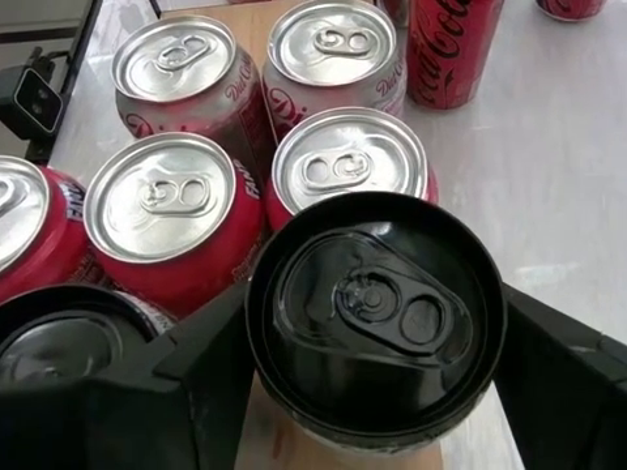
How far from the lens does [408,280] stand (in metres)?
0.091

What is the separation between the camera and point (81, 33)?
0.462m

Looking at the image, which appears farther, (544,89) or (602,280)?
(544,89)

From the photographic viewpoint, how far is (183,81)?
0.580 feet

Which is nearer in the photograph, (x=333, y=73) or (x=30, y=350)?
(x=30, y=350)

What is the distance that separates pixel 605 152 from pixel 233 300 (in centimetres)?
35.4

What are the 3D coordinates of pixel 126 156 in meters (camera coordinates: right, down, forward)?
(-0.071, -0.030, 0.163)

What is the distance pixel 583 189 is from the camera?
316mm

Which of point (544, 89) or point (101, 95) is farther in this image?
point (101, 95)

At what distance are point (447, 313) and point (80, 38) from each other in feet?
1.685

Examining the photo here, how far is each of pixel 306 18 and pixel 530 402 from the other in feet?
0.551

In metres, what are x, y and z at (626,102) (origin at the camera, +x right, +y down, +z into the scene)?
(0.267, -0.113, 0.346)

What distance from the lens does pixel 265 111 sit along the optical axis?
19.7 cm

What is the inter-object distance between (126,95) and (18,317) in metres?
0.098

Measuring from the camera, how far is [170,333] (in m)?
0.076

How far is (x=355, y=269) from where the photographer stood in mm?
96

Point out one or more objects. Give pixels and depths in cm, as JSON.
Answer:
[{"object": "black can", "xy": [366, 294], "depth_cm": 9.1}]

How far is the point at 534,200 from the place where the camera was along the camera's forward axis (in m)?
0.316
